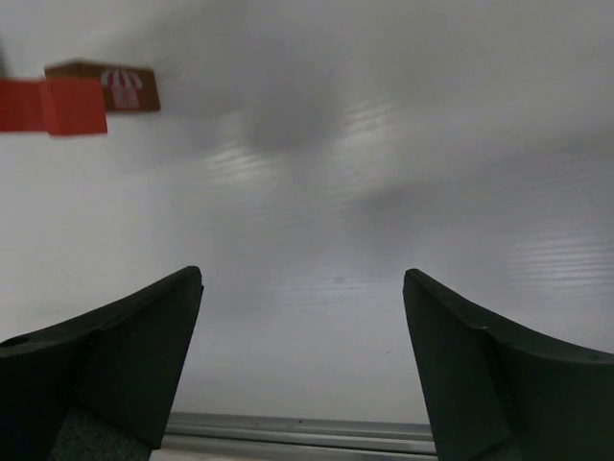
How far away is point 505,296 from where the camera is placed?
223mm

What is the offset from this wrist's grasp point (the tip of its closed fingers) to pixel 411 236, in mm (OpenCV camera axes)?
(65, -14, 84)

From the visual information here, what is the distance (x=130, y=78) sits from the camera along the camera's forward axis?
0.246 meters

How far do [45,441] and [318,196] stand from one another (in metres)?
0.195

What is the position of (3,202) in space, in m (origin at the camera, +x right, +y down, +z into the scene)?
(-0.308, -0.025, 0.367)

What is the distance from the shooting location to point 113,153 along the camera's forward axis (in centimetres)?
29.9

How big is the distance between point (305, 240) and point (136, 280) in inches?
6.76

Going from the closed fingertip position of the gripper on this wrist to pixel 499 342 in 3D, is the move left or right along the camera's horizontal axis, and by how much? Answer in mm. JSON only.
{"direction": "right", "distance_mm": 43}

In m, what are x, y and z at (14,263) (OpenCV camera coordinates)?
(-0.315, 0.038, 0.390)

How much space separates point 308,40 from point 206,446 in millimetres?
362

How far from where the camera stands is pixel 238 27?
0.233 meters

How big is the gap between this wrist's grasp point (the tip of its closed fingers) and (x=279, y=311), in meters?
0.145

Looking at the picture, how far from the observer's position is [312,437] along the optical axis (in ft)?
1.027

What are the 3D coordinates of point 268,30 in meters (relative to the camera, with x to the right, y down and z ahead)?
(-0.029, -0.120, 0.227)

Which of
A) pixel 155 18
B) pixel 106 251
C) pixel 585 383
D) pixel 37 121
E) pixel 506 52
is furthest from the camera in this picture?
pixel 106 251

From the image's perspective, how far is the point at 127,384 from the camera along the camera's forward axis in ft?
0.303

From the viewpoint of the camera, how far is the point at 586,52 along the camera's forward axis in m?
0.177

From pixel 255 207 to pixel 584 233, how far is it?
0.652ft

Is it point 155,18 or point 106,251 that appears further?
point 106,251

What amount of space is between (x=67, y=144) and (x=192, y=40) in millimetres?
154

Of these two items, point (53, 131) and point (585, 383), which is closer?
point (585, 383)

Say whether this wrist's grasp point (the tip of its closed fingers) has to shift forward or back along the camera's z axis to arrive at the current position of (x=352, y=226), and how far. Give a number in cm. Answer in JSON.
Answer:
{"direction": "forward", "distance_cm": 9.5}

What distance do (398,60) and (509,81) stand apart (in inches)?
2.30

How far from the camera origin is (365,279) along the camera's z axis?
0.827ft

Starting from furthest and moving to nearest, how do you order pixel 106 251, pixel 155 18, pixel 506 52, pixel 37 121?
pixel 106 251
pixel 155 18
pixel 37 121
pixel 506 52

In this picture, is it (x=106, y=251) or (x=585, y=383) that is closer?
(x=585, y=383)

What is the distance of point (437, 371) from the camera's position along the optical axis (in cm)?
10.7
